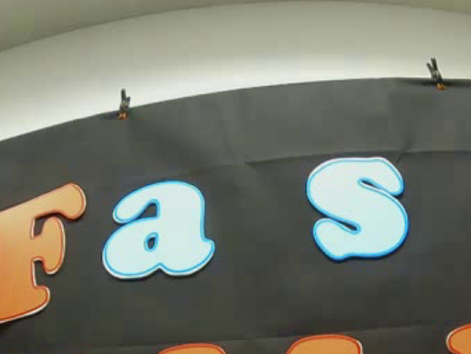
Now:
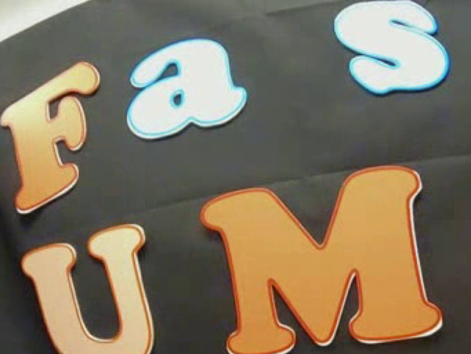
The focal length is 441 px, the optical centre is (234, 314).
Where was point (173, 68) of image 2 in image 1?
[153, 208]
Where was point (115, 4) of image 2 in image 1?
[115, 126]
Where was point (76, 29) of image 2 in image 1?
[75, 144]
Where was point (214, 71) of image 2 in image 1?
[189, 219]
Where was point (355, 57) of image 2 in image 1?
[321, 219]
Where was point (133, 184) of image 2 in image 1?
[97, 319]
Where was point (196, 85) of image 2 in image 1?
[171, 230]
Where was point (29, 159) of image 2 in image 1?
[7, 272]
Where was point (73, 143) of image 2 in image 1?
[50, 266]
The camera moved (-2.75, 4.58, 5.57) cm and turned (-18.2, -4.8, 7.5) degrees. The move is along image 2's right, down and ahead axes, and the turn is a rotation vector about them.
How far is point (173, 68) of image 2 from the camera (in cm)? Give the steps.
Same point in image 1: (153, 208)
Lens distortion: too large to triangulate
Estimated depth ≈ 73.4 cm
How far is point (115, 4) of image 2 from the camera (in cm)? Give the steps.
Same point in image 1: (115, 126)
Lens distortion: too large to triangulate
Estimated depth ≈ 74.5 cm
